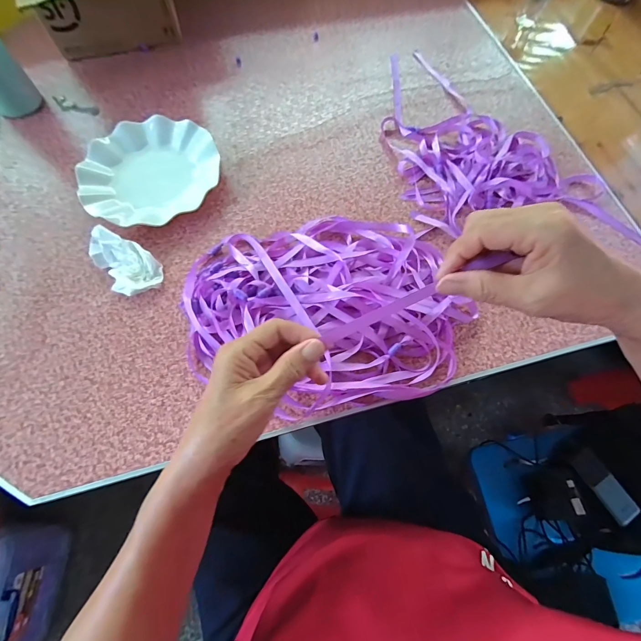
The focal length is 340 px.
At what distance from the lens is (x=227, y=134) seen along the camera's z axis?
518 mm

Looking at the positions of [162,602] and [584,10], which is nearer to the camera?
[162,602]

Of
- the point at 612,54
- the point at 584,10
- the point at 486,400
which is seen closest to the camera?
the point at 612,54

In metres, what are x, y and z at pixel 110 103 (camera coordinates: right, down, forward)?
(-0.325, -0.336, 0.530)

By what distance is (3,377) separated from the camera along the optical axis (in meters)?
0.375

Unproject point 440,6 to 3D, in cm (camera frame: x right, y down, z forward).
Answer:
(22.5, -59.0, 64.3)

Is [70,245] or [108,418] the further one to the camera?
[70,245]

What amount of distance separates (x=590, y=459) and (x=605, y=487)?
48 millimetres

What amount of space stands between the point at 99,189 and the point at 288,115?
0.294 metres

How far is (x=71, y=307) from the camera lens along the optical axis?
0.407 m

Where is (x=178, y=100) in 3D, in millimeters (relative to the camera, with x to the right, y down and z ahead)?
(-224, -347, 539)

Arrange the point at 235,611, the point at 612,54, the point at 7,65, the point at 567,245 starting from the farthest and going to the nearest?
the point at 612,54, the point at 7,65, the point at 235,611, the point at 567,245

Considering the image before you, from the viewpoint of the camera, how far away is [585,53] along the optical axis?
0.613 m

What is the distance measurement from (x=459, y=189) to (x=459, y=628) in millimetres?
463

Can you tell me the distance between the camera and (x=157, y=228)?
0.448 metres

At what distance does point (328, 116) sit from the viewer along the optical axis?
20.97 inches

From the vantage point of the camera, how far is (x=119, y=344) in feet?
1.290

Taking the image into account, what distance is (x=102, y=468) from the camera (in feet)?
1.134

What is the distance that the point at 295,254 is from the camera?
0.421m

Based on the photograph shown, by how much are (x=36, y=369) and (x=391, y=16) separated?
79.9 centimetres

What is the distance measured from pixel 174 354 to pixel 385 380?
23.9cm

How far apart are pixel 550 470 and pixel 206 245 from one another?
69.5 centimetres

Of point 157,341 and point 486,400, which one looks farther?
point 486,400
